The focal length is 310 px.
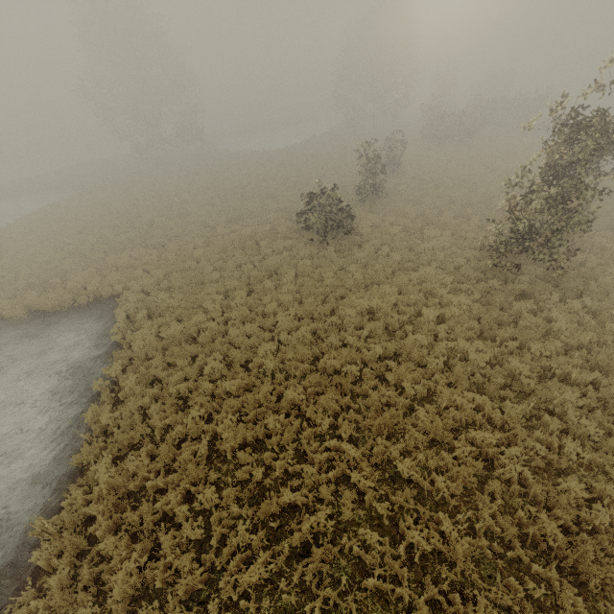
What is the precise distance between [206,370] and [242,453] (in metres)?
3.09

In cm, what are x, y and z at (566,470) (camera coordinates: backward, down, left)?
(-677, 360, -572)

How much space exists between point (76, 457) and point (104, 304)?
834cm

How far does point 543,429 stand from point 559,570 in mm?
2920

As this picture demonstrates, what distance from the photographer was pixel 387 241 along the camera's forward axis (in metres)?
16.0

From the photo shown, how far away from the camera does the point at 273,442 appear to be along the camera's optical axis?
7660 millimetres

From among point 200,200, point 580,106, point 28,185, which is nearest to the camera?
point 580,106

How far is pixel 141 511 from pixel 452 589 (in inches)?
246

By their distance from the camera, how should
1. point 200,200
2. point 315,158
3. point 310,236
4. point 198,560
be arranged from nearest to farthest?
point 198,560 → point 310,236 → point 200,200 → point 315,158

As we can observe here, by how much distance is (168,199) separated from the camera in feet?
89.0

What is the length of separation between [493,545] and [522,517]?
2.81 feet

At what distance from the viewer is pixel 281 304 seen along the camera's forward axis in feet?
41.4

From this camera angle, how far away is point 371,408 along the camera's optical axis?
27.4 feet

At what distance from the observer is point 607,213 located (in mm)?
16078

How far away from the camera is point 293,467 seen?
732 centimetres

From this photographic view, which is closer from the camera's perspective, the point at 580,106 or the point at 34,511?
the point at 34,511

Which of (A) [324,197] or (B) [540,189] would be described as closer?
(B) [540,189]

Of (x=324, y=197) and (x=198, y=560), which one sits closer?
(x=198, y=560)

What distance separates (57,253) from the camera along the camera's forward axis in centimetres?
1906

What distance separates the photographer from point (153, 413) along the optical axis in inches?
351

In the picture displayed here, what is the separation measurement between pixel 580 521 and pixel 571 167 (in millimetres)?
10129
